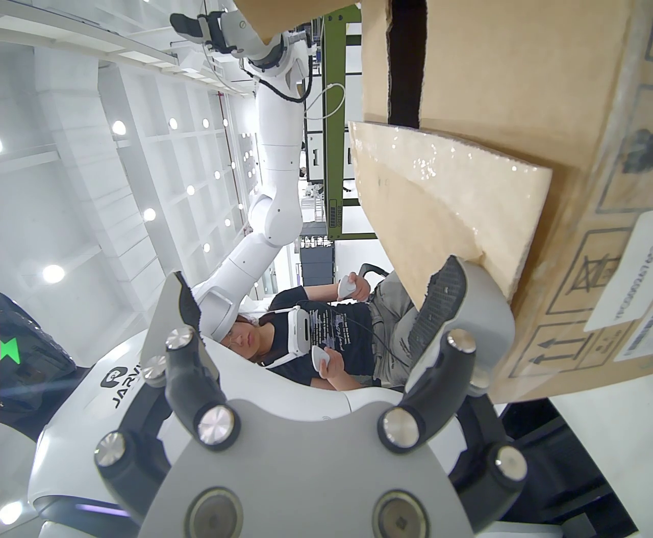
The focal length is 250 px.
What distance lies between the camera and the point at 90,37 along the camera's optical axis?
10.041ft

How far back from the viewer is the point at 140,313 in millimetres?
4651

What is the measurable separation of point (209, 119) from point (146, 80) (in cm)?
204.8

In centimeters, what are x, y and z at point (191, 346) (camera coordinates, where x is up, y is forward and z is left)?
(-2.7, 7.6, 3.9)

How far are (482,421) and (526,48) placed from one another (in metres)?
0.112

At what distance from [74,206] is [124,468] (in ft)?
17.494

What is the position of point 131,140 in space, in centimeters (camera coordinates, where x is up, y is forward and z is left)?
(228.2, 436.2, 346.5)

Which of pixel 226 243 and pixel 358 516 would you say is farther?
pixel 226 243

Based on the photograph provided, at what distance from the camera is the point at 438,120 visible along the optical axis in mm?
117

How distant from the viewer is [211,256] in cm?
662.3

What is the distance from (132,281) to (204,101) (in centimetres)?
490.8

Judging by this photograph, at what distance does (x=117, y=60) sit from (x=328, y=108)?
559.8cm

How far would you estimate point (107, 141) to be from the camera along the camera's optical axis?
3.987 metres

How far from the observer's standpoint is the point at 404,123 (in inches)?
8.47

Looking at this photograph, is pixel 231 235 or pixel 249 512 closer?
pixel 249 512

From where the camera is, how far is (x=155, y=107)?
4.680 meters

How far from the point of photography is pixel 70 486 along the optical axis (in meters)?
0.229

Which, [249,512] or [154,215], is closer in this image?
[249,512]

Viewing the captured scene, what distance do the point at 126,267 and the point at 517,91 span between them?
5590mm

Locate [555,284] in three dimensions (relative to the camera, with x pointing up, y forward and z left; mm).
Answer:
(-7, 72, -77)

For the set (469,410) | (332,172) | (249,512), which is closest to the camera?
(249,512)

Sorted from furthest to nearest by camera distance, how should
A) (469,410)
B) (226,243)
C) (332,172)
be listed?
(226,243) > (332,172) > (469,410)

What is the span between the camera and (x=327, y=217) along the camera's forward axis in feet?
2.790
